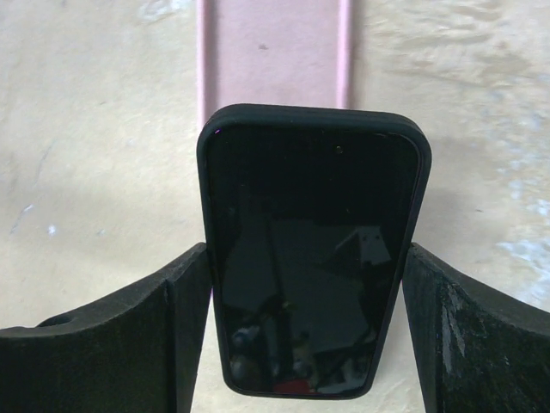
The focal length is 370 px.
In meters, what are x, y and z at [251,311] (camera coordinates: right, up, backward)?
(-0.009, -0.042, -0.151)

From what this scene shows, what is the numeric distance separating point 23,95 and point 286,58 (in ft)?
0.560

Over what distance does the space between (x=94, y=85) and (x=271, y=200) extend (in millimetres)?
161

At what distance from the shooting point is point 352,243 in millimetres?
131

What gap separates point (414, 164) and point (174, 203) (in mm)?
146

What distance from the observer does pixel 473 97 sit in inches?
6.50

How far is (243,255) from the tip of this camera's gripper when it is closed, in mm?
27

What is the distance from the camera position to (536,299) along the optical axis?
0.164m

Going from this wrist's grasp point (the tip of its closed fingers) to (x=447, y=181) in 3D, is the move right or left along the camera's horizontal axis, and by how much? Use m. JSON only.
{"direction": "right", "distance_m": 0.069}

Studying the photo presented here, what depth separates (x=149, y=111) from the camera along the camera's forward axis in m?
0.219

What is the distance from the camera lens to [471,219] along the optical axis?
0.170m

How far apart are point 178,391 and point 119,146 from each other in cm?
16.2

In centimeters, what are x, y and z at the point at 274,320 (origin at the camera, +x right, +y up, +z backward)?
(0.0, -4.6, -15.2)

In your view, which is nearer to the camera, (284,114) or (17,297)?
(284,114)

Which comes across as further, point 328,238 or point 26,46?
point 26,46

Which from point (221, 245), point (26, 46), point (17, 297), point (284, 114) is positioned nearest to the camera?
point (284, 114)

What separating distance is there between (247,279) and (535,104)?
14.8 cm

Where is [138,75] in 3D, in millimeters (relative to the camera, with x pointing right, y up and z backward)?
(-76, 74, -219)

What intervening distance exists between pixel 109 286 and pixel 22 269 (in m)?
0.068

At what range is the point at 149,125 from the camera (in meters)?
0.220

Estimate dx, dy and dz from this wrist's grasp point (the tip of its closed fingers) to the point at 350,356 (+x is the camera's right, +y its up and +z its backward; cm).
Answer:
(1.9, -4.7, -0.9)

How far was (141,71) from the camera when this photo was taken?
219 mm

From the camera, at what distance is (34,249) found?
25.6cm

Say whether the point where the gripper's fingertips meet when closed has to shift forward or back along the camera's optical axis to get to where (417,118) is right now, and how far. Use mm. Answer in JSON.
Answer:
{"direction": "forward", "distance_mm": 25}

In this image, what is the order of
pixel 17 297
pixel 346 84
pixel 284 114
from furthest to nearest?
pixel 17 297
pixel 346 84
pixel 284 114

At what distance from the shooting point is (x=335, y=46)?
0.593ft

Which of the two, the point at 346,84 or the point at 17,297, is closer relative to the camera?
the point at 346,84
